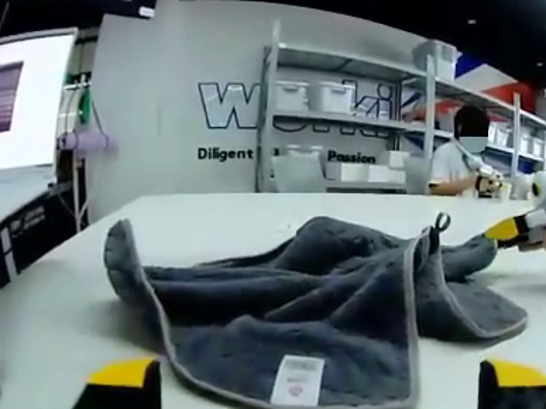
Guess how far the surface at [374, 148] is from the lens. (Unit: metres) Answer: 3.00 metres
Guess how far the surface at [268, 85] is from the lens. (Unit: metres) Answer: 2.11 metres
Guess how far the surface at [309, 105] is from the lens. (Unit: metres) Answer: 2.38 metres
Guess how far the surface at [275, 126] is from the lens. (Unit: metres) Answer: 2.74 metres
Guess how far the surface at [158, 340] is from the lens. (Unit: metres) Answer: 0.26 metres
